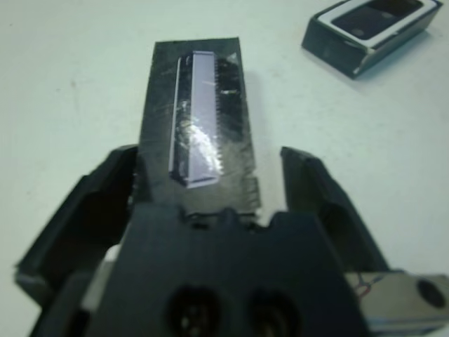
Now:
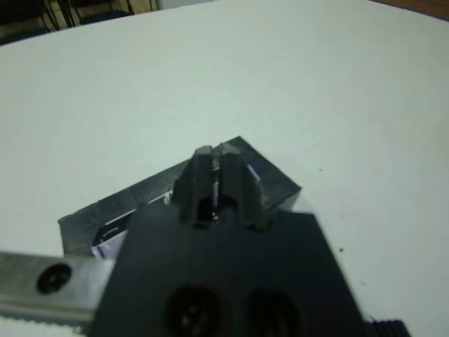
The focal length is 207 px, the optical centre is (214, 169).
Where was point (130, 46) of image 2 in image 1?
out of view
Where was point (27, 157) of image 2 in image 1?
[193, 10]
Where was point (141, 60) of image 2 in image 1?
out of view
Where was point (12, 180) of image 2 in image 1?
[195, 25]
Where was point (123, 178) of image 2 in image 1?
[291, 18]
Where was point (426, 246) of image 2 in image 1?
out of view
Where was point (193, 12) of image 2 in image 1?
out of view
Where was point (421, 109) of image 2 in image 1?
out of view
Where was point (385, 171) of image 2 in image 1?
out of view
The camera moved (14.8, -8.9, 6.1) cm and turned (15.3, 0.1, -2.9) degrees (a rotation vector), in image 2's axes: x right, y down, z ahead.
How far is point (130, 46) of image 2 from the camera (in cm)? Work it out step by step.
Match in image 1: out of view, so can't triangulate
Depth: about 31.7 cm
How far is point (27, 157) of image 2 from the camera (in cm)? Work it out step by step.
Match in image 1: (193, 10)
Lens distortion: small
Corrected for the turn = (193, 10) rotated by (-15.3, -0.1, 2.9) degrees = (201, 84)
Disparity in x = 201 - 27 = 174 px
Pixels from centre = 201 - 214 = -13 px
Depth = (focal length * move right - pixels from centre * move ahead) / disparity = (207 * 14.8 - (-13) * 6.1) / 174 = (3063.6 - (-79.3)) / 174 = 3142.9 / 174 = 18.1 cm
